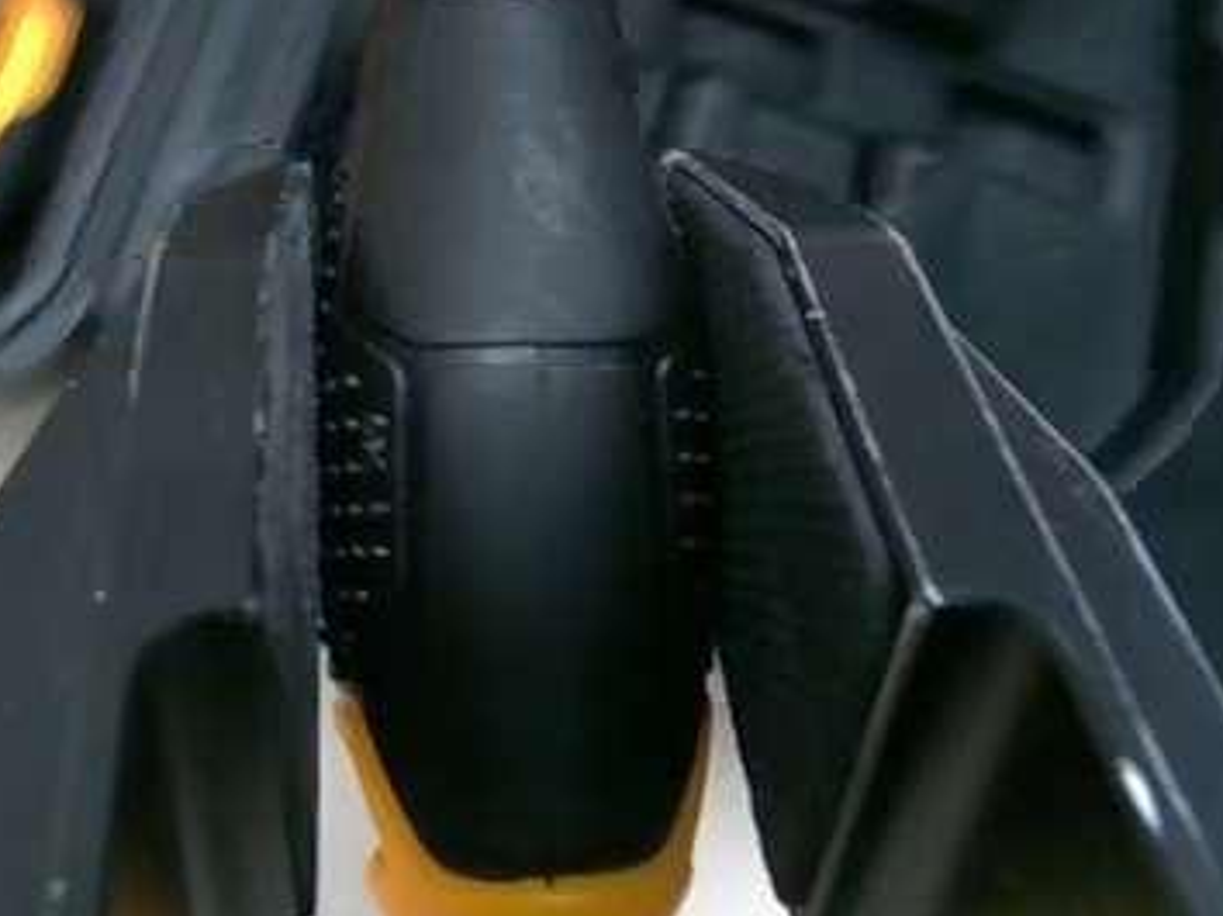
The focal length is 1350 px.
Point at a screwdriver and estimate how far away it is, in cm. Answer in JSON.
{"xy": [513, 565], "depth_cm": 7.1}
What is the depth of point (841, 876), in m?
0.06
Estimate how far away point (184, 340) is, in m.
0.07
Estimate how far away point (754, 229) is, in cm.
7.5
